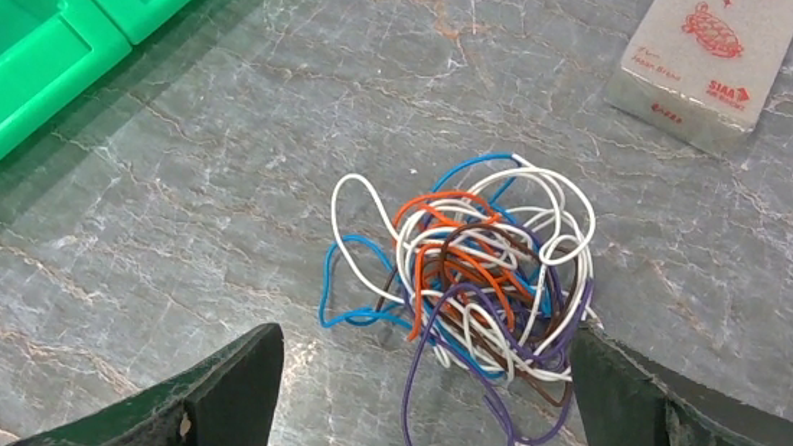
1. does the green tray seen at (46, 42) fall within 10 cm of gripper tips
No.
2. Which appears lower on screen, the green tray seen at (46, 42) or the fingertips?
The fingertips.
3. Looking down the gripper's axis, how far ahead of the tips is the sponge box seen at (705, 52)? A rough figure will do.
17 cm.
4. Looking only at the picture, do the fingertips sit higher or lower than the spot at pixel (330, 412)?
Higher.
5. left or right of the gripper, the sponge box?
Right.
